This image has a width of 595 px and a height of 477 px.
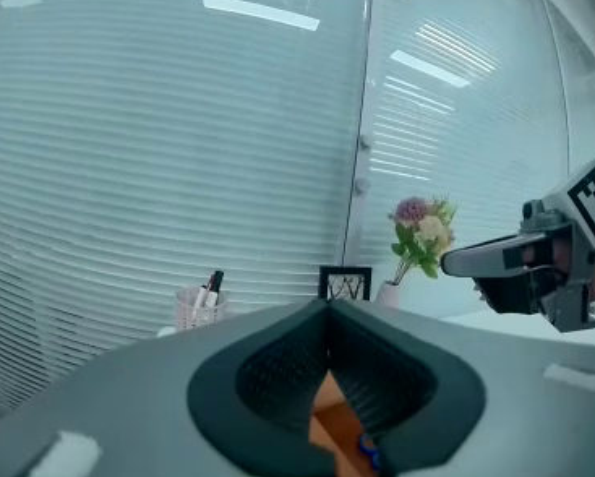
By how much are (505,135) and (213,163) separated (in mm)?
879

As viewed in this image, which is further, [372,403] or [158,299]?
[158,299]

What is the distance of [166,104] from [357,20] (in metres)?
0.490

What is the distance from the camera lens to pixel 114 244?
0.448 m

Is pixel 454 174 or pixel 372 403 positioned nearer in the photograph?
pixel 372 403

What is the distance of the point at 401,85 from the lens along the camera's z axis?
1.606 ft

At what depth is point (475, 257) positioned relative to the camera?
0.201 m

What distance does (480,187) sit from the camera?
1.946ft

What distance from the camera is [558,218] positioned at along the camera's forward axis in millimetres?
156

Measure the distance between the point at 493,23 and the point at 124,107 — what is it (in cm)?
121.0

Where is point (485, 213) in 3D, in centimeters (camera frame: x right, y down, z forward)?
(56.6, -5.4, 61.2)

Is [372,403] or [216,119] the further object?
[216,119]

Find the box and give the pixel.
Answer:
(344, 421)

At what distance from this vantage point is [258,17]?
400 mm

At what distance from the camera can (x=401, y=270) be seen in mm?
477

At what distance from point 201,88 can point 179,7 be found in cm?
21.0

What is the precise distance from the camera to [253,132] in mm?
456

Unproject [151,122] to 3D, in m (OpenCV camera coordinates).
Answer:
(-0.292, -0.211, 0.415)
